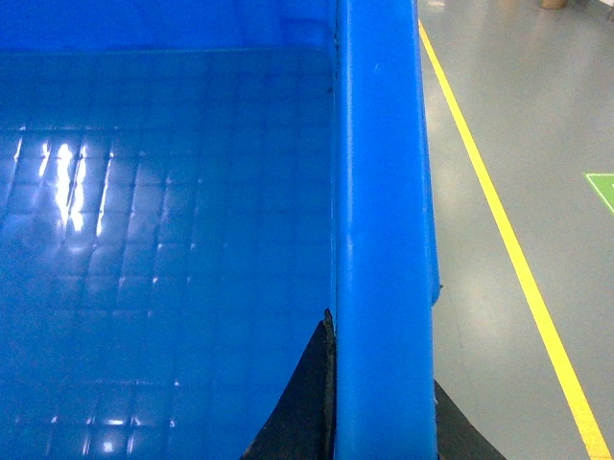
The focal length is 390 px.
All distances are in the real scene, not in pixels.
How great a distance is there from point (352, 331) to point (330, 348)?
0.038ft

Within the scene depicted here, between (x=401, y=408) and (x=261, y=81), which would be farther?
(x=261, y=81)

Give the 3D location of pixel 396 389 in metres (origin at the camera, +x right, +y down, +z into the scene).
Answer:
(0.013, 0.025, 0.062)

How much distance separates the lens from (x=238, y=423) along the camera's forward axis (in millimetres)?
209

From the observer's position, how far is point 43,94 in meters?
0.272

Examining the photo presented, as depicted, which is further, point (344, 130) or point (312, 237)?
point (312, 237)

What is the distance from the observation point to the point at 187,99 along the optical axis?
25.8 centimetres

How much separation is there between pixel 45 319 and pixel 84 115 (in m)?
0.138

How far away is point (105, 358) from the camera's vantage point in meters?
0.221

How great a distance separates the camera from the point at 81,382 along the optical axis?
219 millimetres

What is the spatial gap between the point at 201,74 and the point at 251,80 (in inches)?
1.39

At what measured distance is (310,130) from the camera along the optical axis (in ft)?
0.830

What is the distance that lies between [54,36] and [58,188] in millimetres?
121

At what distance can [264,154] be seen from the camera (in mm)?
246

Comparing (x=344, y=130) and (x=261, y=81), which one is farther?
(x=261, y=81)

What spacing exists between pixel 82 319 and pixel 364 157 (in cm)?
22.6

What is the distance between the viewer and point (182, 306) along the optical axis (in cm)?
22.0

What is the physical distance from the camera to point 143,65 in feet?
0.888

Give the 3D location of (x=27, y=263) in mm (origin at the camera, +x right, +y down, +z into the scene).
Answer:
(-179, 16, 238)

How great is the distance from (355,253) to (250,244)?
168 millimetres

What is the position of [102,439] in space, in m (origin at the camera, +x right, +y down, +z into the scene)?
(-0.115, 0.110, 0.207)
